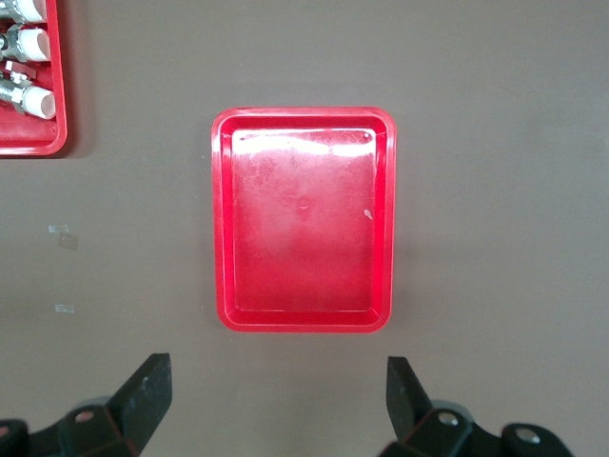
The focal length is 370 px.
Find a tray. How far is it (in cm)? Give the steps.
Location: (305, 175)
Endpoints: (304, 108), (304, 330)
Apparent size = 330 - 108 = 222 px
Real size ≈ 33.0 cm
Depth = focal length × real size / apparent size = 370 × 33.0 / 222 = 55.0 cm
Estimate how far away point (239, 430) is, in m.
0.619
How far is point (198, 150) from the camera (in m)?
0.562
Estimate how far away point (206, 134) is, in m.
0.558
